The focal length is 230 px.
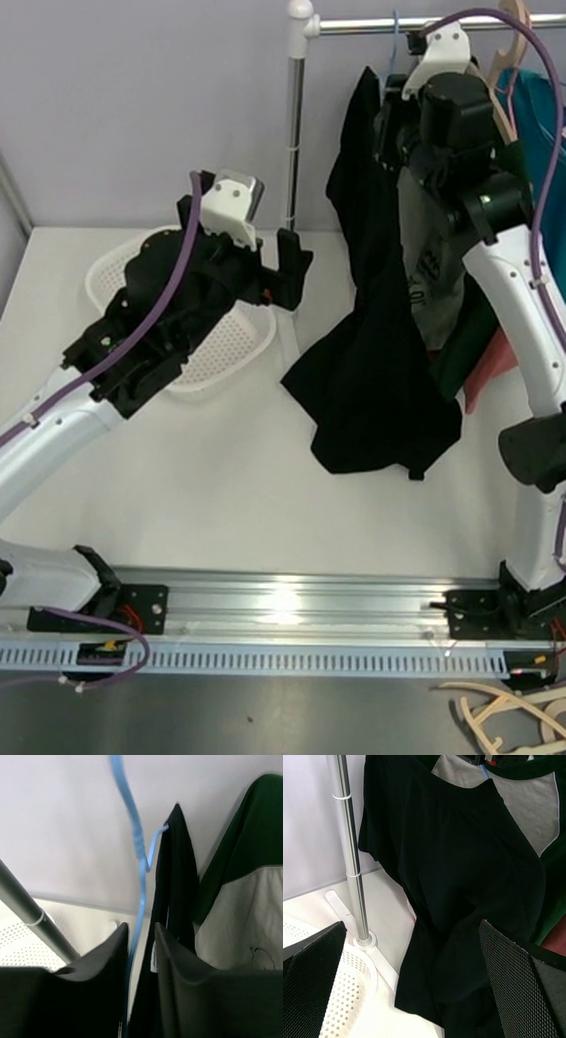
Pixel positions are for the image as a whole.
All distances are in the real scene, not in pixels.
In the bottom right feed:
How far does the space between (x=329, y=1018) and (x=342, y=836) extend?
361mm

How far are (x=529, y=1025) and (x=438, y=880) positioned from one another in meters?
0.291

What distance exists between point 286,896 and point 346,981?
0.307 meters

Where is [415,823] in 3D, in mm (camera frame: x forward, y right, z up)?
(376, -15, 119)

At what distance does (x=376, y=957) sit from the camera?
52.5 cm

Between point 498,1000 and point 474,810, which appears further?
point 474,810

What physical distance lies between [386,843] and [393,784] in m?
0.152

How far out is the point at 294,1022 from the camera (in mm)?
84

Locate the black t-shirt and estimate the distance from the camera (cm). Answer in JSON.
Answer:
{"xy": [471, 873], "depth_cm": 31.0}

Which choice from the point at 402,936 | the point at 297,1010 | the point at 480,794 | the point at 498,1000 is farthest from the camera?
the point at 402,936

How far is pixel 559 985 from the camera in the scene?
6.9 cm

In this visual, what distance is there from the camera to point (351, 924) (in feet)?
1.876

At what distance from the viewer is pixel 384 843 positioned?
1.727ft

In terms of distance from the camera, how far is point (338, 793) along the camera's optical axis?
0.254 m

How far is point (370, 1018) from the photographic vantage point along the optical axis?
45.9 centimetres

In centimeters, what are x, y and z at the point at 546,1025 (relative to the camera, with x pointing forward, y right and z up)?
(7.8, 4.1, -4.3)

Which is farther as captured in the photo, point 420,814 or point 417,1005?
point 417,1005

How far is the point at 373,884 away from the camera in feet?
2.204
